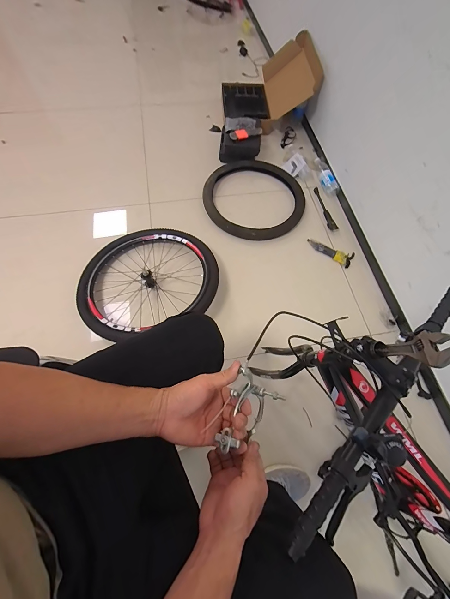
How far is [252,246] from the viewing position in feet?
3.861

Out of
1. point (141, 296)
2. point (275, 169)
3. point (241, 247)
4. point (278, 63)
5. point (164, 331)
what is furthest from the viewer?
point (278, 63)

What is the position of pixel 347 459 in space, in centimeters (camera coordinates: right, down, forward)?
(18.0, 23.7, 40.1)

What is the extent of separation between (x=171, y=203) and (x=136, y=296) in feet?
1.803

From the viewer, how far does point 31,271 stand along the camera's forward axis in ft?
4.137

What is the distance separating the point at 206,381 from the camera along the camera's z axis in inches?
15.43

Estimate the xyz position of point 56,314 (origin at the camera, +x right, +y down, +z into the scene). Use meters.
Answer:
(-0.757, 0.065, 1.217)

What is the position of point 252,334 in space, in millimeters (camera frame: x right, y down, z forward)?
(101, 132, 1015)

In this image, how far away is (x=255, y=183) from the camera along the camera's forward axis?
129.6 cm

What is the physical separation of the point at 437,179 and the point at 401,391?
2.514 feet

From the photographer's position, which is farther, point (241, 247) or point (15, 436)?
point (241, 247)

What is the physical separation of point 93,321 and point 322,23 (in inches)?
75.30

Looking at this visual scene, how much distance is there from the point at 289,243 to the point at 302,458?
82.2cm

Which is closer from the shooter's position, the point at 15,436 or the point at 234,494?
the point at 15,436

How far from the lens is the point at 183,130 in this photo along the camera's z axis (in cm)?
153.4

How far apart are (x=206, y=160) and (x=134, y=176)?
0.437 meters

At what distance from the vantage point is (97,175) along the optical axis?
63.54 inches

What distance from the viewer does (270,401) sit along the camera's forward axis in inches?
38.24

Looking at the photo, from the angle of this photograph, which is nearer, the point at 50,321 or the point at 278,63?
the point at 50,321

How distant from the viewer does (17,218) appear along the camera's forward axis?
1224 mm

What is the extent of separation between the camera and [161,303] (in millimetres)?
1106

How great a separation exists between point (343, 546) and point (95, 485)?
3.337 feet

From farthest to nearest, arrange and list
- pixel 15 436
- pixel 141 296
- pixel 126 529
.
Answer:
1. pixel 141 296
2. pixel 126 529
3. pixel 15 436
